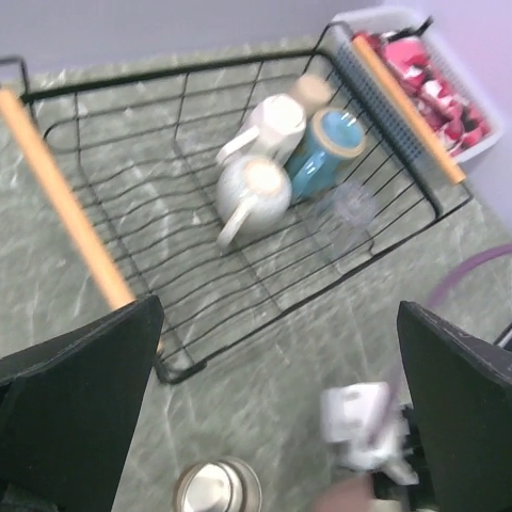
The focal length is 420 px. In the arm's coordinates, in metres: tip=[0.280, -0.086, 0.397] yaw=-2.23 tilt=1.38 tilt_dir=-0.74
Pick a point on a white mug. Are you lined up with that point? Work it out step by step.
White mug: pixel (271, 132)
Going straight down, the gripper lands at: (153, 420)
Gap right in the image ≈ 0.077 m
Gap up in the image ≈ 0.344 m
Image right, in the arm's axes = (cos(yaw), sin(yaw)) = (cos(-2.23), sin(-2.23)) = (-0.612, -0.790)
Image up, in the arm's axes = (-sin(yaw), cos(yaw)) = (0.790, -0.612)
Move = gap right × image right + gap up × image up = 0.077 × (-0.612, -0.790) + 0.344 × (0.790, -0.612) = (0.225, -0.271) m
Goal = tip + move = (0.280, -0.086) + (0.225, -0.271) = (0.505, -0.357) m
Distance to move = √(0.225² + (-0.271)²) = 0.352 m
Lined up (within 0.02 m)? 0.352 ≥ 0.02, so no
